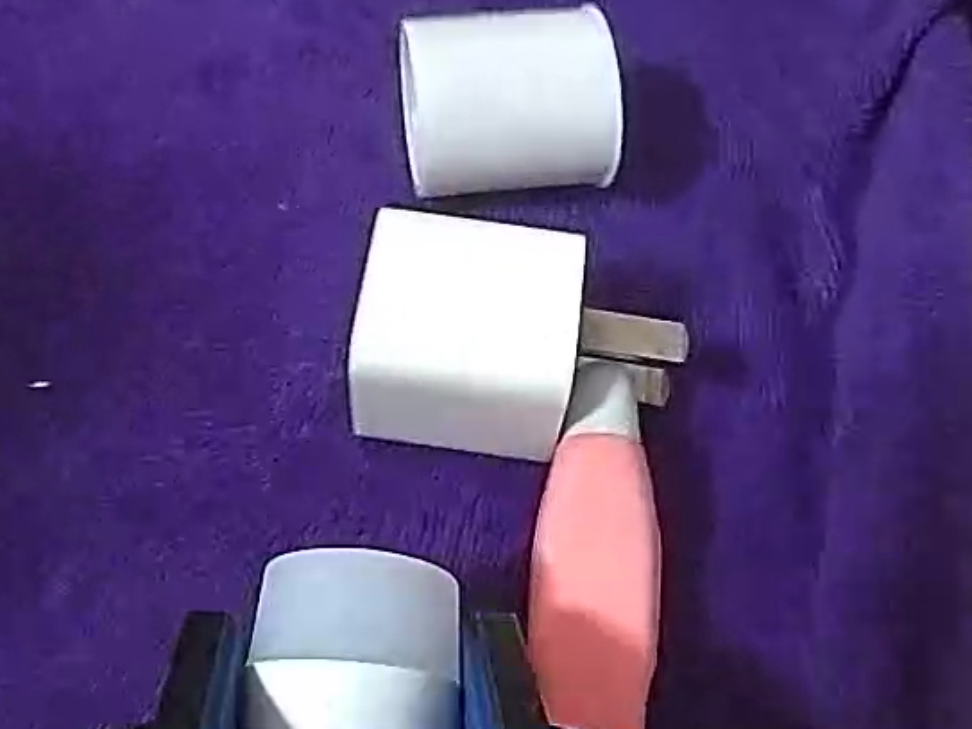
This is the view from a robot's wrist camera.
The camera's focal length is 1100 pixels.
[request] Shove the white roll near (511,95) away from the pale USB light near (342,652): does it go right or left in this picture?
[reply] Right
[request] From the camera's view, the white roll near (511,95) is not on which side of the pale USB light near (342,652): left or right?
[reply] Left
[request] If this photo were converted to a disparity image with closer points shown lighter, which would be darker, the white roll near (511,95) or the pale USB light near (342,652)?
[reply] The white roll
